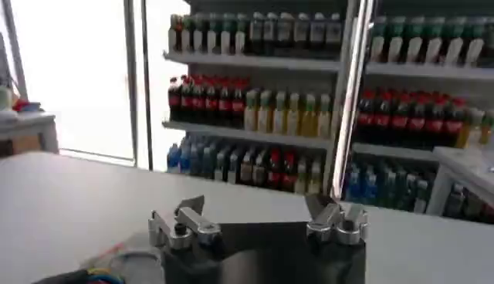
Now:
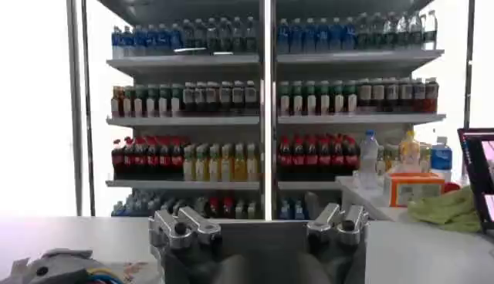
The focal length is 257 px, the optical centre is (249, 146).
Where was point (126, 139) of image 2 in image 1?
[183, 77]
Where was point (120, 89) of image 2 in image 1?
[177, 18]
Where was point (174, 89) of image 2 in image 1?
[240, 20]
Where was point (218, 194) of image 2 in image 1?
[281, 149]
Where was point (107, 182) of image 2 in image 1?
[163, 123]
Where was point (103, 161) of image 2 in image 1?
[160, 98]
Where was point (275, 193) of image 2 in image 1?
[350, 156]
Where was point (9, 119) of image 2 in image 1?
[69, 48]
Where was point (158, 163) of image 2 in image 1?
[217, 108]
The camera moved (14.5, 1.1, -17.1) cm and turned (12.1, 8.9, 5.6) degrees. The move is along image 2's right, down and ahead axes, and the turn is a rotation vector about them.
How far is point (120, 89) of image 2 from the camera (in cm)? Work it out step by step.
Match in image 1: (177, 18)
Lens distortion: small
With the camera's turn undone = (177, 18) rotated by (-12.1, -8.9, -5.6) degrees = (129, 84)
Shift in x = 129 - 120 = 9 px, too small to triangulate
Depth by eye ~ 149.8 cm
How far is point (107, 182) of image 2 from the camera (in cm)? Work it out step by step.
Match in image 1: (163, 123)
Lens distortion: small
With the camera's turn undone = (163, 123) rotated by (-12.1, -8.9, -5.6) degrees = (116, 189)
Shift in x = 116 - 107 = 9 px, too small to triangulate
Depth by eye ~ 147.2 cm
